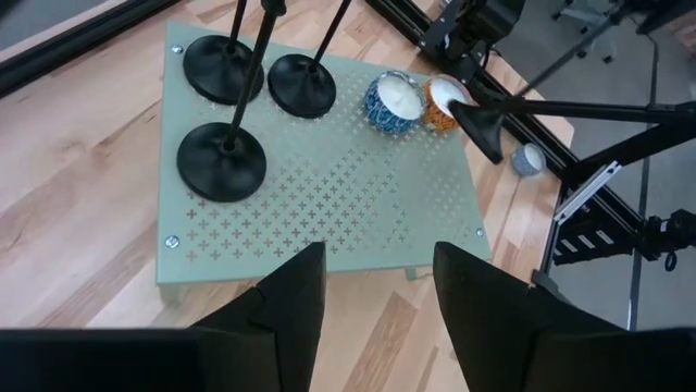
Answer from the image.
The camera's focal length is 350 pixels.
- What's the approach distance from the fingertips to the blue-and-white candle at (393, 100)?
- 27.7 cm
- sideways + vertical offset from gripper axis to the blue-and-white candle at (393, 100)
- 3.3 cm right, then 2.8 cm up
